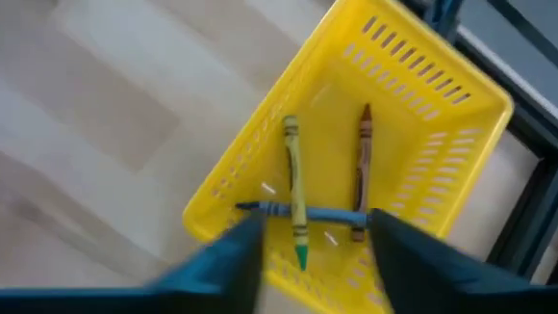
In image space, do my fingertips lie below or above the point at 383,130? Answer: Below.
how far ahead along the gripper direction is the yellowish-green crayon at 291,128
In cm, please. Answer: Approx. 9.5 centimetres.
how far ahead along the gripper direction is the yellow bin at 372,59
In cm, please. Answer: Approx. 11.0 centimetres.
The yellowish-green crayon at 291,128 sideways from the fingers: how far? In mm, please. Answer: 13 millimetres left.
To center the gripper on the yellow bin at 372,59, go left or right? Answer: Right.
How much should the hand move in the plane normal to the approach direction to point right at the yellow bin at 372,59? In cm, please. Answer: 3.7 centimetres right / 5.3 centimetres up.
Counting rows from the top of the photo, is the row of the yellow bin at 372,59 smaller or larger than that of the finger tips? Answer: Smaller.
